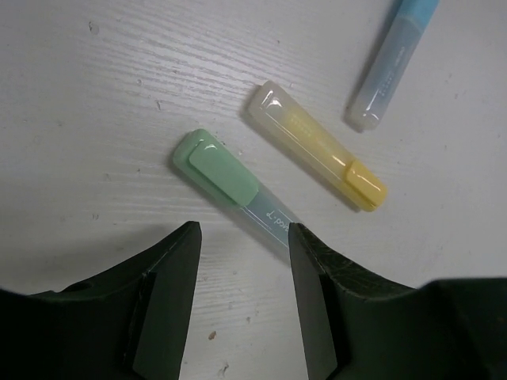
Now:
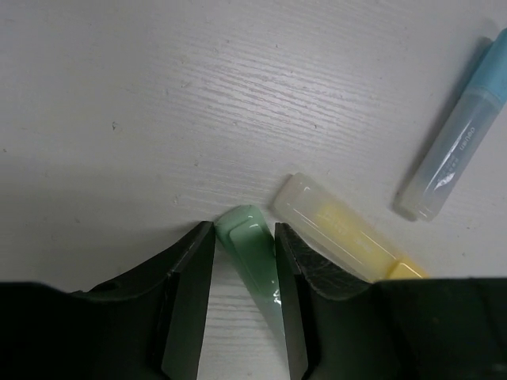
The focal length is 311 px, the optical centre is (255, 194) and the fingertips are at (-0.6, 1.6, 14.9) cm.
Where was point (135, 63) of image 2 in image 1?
out of view
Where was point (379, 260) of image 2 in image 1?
[338, 160]
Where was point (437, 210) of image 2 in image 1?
[379, 120]
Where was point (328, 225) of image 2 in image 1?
[296, 128]
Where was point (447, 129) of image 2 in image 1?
[384, 49]
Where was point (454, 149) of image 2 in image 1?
[390, 66]
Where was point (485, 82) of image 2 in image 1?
[411, 8]
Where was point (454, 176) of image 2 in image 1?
[391, 88]
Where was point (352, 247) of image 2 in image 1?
[316, 149]
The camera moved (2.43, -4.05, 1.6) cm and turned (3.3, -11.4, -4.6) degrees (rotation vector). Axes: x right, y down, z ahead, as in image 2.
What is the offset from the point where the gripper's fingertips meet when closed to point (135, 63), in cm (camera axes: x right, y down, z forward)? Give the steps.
Same point in image 1: out of view, so can't triangulate
Depth ~ 13.5 cm
Right of the camera = (x - centre x) * depth / focal length = (135 - 255) * 13.5 / 311 = -5.2 cm
Down from the camera = (y - centre y) * depth / focal length = (63 - 194) * 13.5 / 311 = -5.7 cm
From the fingertips = (right, down, depth) - fingertips = (-5.2, -5.7, 13.5) - (-0.6, 1.6, 14.9) = (-4.6, -7.3, -1.4) cm
Would the fingertips close on that exact spot? no
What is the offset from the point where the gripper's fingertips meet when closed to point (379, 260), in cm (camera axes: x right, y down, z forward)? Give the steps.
Same point in image 1: (338, 160)
Lens distortion: small
Corrected for the turn = (338, 160) rotated by (-3.3, 11.4, 4.6) degrees = (410, 186)
Disparity in y = 186 - 260 = -74 px
Pixels from centre = 186 - 194 = -8 px
Depth = (focal length * move down - pixels from centre * move ahead) / disparity = (311 * (-4.05) - (-8) * 1.6) / (-74) = (-1259.55 - (-12.8)) / (-74) = -1246.75 / (-74) = 16.8 cm
Right of the camera = (x - centre x) * depth / focal length = (379 - 255) * 16.8 / 311 = 6.7 cm
Down from the camera = (y - centre y) * depth / focal length = (260 - 194) * 16.8 / 311 = 3.6 cm
From the fingertips = (right, down, depth) - fingertips = (6.7, 3.6, 16.8) - (-0.6, 1.6, 14.9) = (7.3, 2.0, 1.9) cm
Would the fingertips close on that exact spot? no
